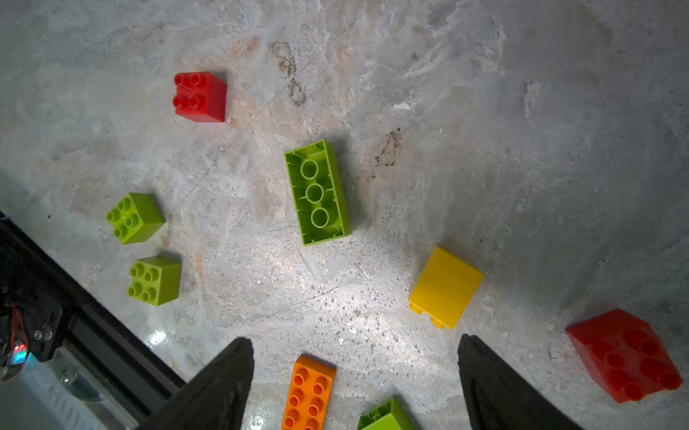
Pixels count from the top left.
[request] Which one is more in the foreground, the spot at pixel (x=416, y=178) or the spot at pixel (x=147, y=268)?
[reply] the spot at pixel (x=416, y=178)
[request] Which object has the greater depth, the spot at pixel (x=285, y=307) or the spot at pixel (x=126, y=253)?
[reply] the spot at pixel (x=126, y=253)
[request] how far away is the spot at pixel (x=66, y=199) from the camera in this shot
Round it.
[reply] 26 cm
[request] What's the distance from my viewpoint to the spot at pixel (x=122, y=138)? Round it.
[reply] 24 cm
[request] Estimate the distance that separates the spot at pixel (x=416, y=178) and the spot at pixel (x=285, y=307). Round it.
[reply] 14 cm
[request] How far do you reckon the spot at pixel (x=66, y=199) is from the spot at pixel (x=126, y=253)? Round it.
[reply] 10 cm
